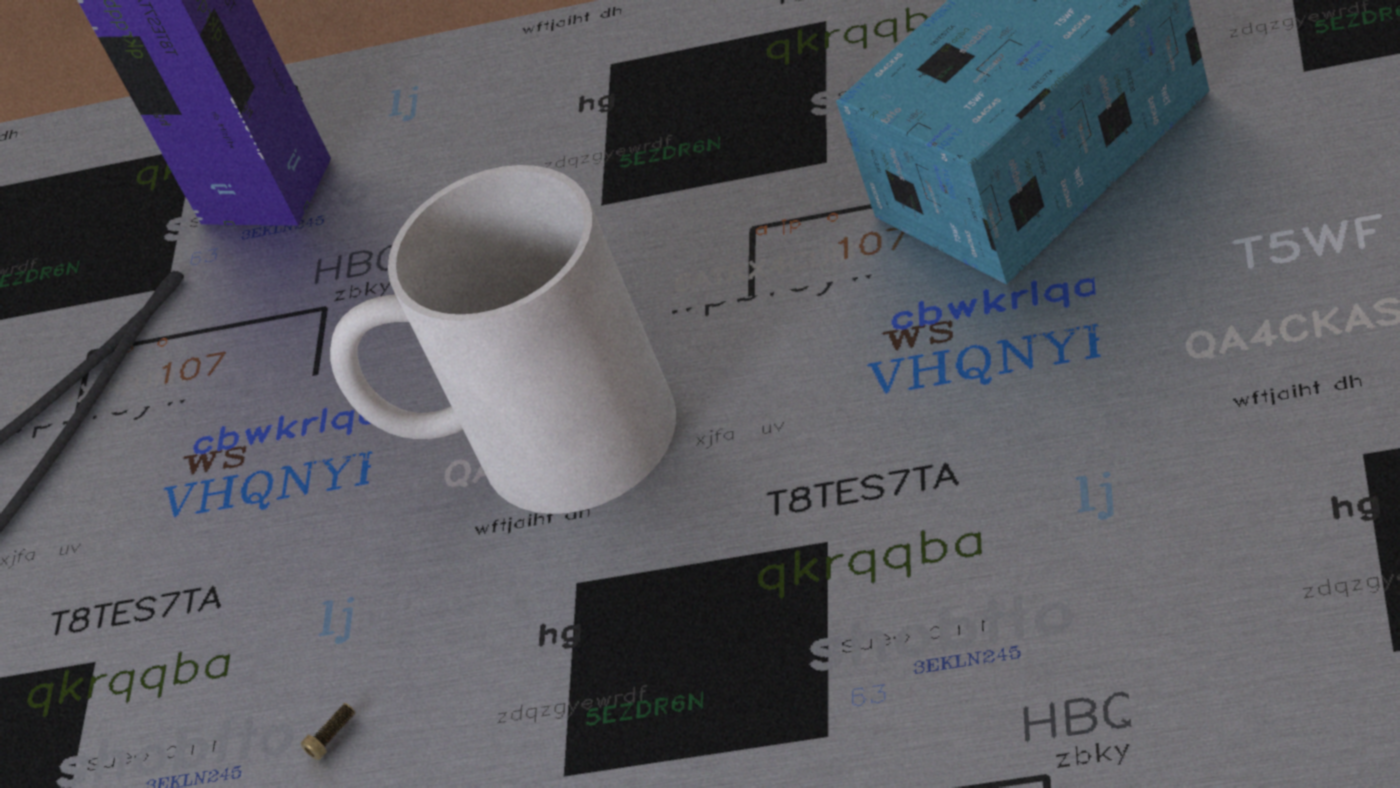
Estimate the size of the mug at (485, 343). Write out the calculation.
Physical size ≈ 12.5 cm
Endpoints: (425, 202), (557, 512)
Size in the image = √((557 − 425)² + (512 − 202)²) = 337 px
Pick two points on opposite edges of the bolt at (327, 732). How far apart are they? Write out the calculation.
Physical size ≈ 2.3 cm
Endpoints: (307, 753), (352, 708)
Size in the image = √((352 − 307)² + (753 − 708)²) = 64 px
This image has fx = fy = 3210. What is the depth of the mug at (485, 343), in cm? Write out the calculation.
Distance from the camera = focal length × physical size ÷ size in the image = 3210 × 12.5 ÷ 337 = 119.1 cm
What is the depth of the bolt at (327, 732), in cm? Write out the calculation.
Distance from the camera = focal length × physical size ÷ size in the image = 3210 × 2.3 ÷ 64 = 115.4 cm
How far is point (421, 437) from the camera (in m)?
1.202
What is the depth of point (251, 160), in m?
1.319
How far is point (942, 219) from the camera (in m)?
1.207
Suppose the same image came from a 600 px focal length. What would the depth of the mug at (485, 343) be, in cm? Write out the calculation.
Distance from the camera = focal length × physical size ÷ size in the image = 600 × 12.5 ÷ 337 = 22.3 cm
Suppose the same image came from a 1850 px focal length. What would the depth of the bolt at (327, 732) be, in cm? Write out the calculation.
Distance from the camera = focal length × physical size ÷ size in the image = 1850 × 2.3 ÷ 64 = 66.5 cm
